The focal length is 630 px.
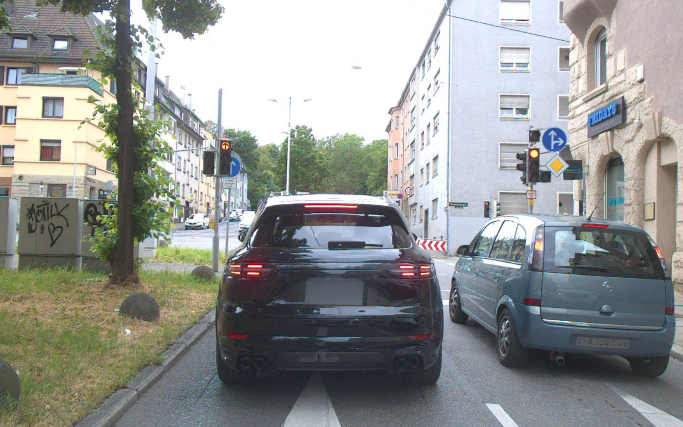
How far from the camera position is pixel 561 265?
6.31 metres

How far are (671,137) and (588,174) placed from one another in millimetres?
3665

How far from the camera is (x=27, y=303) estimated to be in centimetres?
843

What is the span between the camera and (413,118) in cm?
5323

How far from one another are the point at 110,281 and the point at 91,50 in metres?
3.44

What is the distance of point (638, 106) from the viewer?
1428 centimetres

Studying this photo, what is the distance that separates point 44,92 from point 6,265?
3849 centimetres

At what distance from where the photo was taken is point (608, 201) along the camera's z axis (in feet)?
53.5

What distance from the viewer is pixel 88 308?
26.3ft

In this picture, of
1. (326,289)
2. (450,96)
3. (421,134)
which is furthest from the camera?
(421,134)

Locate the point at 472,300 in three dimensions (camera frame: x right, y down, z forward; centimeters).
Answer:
(176, 112, 850)

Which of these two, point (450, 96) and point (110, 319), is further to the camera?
point (450, 96)

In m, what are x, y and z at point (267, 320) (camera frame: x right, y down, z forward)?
(-0.57, 0.79, 4.89)

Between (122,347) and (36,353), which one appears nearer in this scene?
(36,353)

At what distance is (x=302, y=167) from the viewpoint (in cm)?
6228

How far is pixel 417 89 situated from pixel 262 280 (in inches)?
1867

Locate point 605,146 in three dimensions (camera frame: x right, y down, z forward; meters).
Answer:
(6.57, -1.60, 15.70)

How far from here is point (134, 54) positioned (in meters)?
9.97

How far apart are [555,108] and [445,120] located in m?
6.40

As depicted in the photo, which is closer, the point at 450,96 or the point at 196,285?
the point at 196,285

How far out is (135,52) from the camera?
9959 mm

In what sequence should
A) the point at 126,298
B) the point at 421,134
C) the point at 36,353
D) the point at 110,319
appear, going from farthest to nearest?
1. the point at 421,134
2. the point at 126,298
3. the point at 110,319
4. the point at 36,353

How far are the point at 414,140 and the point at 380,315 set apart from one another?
48521 mm
